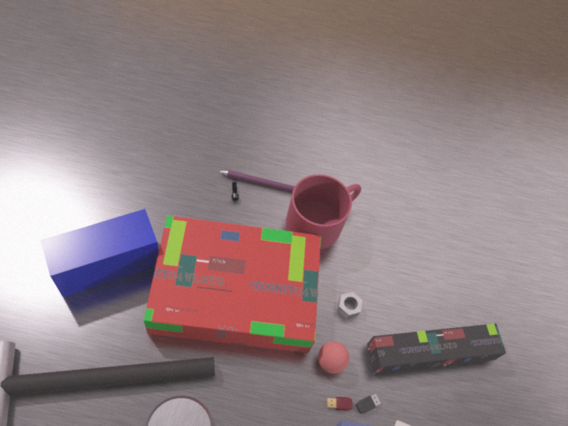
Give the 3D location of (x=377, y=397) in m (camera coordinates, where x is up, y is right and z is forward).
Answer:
(-0.251, 0.127, 0.763)

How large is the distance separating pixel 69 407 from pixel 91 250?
20.1cm

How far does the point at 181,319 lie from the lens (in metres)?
0.734

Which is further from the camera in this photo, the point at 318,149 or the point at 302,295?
the point at 318,149

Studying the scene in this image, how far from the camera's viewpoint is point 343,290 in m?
0.844

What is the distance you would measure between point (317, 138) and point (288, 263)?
284mm

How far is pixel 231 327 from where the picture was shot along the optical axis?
73.7cm

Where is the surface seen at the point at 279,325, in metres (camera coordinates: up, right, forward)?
(-0.150, -0.006, 0.746)

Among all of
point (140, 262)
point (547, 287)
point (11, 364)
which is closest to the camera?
point (11, 364)

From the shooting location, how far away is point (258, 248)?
80.0 cm

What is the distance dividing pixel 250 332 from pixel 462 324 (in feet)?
1.076

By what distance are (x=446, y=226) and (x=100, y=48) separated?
0.695 metres

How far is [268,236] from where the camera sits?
2.662 feet

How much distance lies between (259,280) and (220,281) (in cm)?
5.4

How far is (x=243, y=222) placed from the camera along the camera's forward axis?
2.894ft

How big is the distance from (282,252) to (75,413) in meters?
0.343

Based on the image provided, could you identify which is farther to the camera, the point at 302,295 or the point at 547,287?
the point at 547,287

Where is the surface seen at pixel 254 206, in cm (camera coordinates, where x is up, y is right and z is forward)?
(1.0, -4.7, 89.9)

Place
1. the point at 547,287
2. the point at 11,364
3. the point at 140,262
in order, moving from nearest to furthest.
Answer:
the point at 11,364
the point at 140,262
the point at 547,287

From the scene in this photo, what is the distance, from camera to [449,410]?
773 millimetres

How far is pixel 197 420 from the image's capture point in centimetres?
69.4

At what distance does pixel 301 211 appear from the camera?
0.900 m
